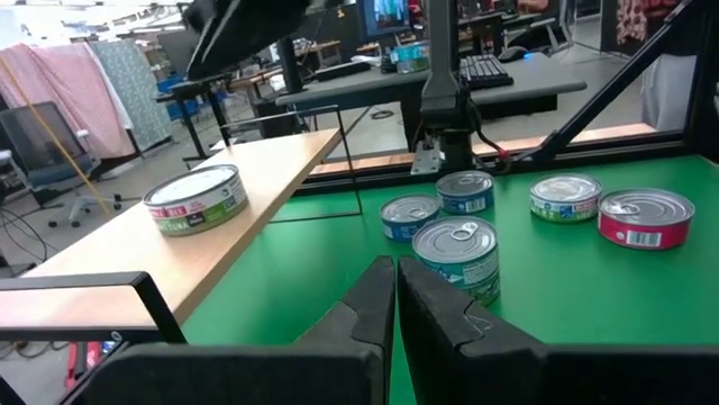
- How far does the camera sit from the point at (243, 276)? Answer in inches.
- 20 in
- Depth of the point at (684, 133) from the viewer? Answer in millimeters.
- 553 mm
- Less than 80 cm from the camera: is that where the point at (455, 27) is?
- yes
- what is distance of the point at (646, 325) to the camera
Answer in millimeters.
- 305 mm
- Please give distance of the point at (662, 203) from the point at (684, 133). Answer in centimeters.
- 24 cm
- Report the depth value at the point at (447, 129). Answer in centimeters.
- 62 cm
